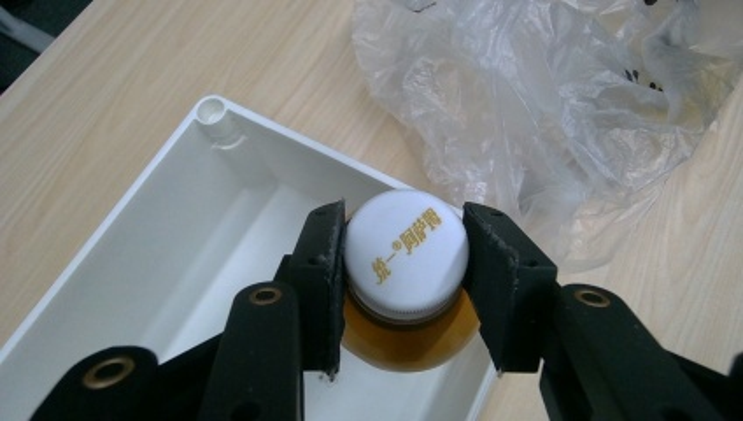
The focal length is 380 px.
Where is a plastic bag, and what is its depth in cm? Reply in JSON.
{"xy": [558, 95], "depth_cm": 21.2}
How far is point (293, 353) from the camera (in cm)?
5.5
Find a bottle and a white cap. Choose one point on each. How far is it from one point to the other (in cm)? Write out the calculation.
Bottle: at (409, 311), depth ≈ 8.6 cm
White cap: at (405, 235), depth ≈ 9.0 cm
Difference in the image plane ≈ 1.7 cm
Depth difference = 9.0 - 8.6 = 0.4 cm
Straight-line distance = √(difference in the image plane² + depth difference²) = √(1.7² + 0.4²) = 1.7 cm
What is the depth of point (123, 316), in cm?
22.6
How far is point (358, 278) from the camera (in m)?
0.09
